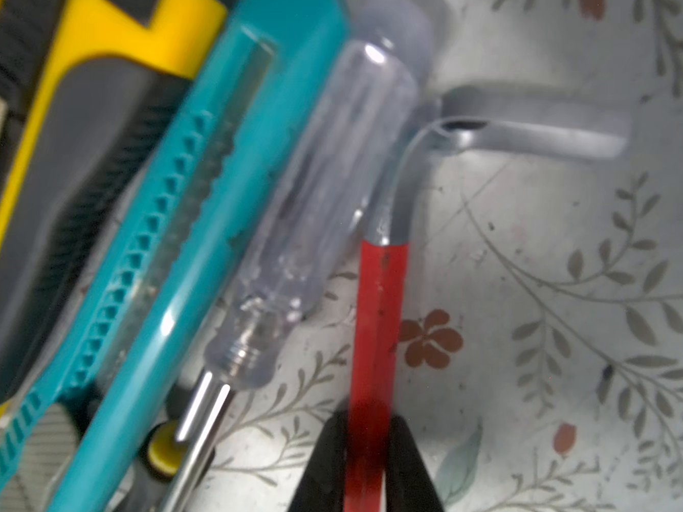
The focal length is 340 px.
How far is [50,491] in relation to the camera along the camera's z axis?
8.7cm

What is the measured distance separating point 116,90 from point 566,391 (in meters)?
0.118

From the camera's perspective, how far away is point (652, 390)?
0.284 feet

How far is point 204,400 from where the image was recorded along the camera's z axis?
89 millimetres

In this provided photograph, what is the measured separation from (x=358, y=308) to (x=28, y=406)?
80mm

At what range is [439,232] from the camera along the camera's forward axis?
80mm

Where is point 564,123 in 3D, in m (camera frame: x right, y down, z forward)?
(0.047, -0.027, 0.069)

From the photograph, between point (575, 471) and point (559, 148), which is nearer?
point (559, 148)

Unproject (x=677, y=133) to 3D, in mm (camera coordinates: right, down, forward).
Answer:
(73, -25, 69)

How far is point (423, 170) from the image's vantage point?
7.5cm

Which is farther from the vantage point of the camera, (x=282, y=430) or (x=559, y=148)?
(x=282, y=430)

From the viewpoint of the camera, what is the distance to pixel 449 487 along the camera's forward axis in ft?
0.331

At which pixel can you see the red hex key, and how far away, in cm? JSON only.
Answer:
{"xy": [374, 313], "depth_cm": 7.9}

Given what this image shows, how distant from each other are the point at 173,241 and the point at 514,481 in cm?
10.9

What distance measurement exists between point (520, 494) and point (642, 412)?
0.040 m

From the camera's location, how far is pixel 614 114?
0.069 metres

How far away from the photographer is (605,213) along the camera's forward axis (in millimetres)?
75

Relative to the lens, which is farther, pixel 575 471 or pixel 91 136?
pixel 575 471
